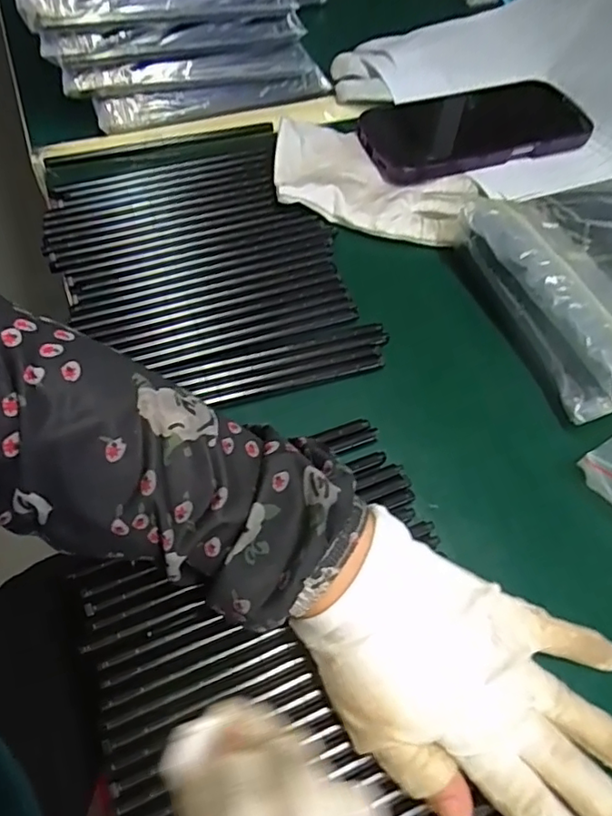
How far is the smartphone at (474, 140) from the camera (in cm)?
43.5
